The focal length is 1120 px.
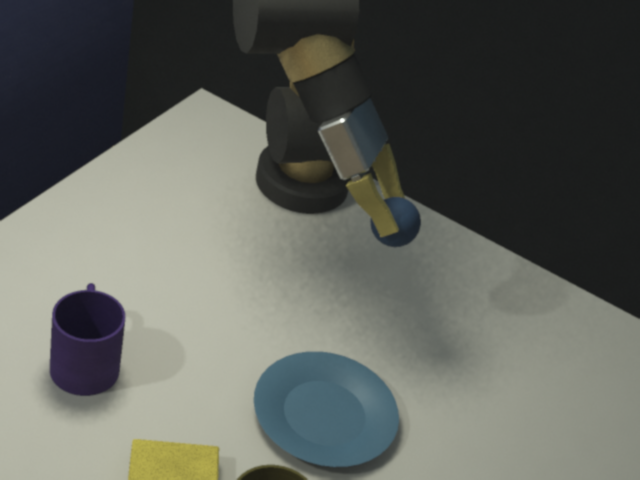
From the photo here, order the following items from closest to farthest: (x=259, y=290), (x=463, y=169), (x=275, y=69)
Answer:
(x=259, y=290)
(x=463, y=169)
(x=275, y=69)

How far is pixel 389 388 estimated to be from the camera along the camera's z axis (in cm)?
130.9

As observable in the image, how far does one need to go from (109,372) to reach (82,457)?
0.099 metres

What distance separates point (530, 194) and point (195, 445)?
1.869m

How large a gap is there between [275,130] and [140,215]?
211mm

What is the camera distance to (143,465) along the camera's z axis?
1.131 m

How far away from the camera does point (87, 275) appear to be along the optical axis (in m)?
1.353

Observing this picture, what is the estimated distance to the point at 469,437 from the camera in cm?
127.6

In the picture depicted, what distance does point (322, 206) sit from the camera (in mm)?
1514

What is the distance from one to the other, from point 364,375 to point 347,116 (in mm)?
314

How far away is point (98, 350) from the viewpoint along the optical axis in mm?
1172

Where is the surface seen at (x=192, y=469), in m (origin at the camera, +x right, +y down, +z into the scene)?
(-0.130, 0.234, 1.138)

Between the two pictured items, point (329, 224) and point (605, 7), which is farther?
point (605, 7)

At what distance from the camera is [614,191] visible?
295.8cm

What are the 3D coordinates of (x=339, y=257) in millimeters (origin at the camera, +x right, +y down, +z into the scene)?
(26, 23, 1466)

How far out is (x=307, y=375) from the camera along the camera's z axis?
128.9 cm

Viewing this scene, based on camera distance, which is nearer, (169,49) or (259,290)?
(259,290)
